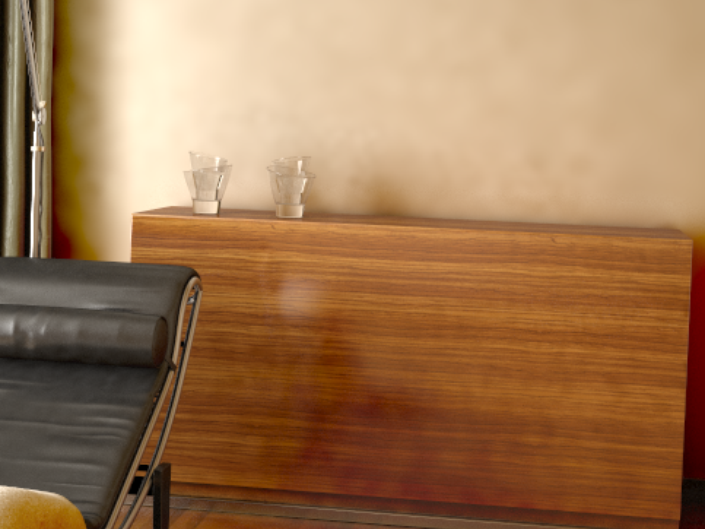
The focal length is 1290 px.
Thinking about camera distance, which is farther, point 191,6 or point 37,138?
point 191,6

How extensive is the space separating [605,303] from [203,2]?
5.50 ft

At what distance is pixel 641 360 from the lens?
147 inches

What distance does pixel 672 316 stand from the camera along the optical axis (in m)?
3.72

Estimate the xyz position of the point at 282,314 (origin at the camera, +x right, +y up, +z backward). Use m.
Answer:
(-0.21, -0.15, -3.90)

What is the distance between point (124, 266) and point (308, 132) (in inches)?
41.5

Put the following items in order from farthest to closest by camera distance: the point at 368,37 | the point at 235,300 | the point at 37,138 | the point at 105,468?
1. the point at 368,37
2. the point at 235,300
3. the point at 37,138
4. the point at 105,468

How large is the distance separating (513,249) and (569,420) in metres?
0.52

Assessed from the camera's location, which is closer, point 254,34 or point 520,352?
point 520,352

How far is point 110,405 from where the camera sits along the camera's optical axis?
3159mm

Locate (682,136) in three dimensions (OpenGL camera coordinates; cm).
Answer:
(106, 41, -409)

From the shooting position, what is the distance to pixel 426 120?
13.8ft

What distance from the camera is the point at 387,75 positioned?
422 centimetres

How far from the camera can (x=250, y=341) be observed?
3.92 meters

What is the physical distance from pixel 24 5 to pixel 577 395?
191 cm

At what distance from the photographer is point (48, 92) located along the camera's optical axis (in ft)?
13.7

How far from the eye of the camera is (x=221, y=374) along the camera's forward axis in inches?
155

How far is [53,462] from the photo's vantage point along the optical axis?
302 centimetres

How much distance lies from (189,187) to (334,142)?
537mm

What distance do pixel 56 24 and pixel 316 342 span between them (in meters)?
1.47

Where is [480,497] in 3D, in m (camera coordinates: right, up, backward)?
(0.38, -0.68, -3.86)

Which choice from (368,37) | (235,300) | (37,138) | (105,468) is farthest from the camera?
(368,37)

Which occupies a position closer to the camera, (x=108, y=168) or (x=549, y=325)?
(x=549, y=325)
